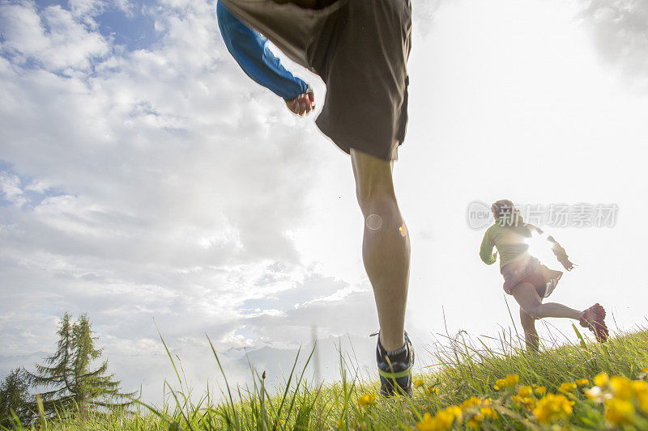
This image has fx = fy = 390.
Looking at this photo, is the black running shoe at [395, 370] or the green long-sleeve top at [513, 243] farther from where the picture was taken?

It would be the green long-sleeve top.

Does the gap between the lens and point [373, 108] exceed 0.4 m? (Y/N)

Y

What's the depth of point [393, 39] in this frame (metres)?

The depth is 0.987 m.

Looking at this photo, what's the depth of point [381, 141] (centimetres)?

I'd say 93.5 cm.

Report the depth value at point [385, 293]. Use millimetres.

I'd say 912 mm.

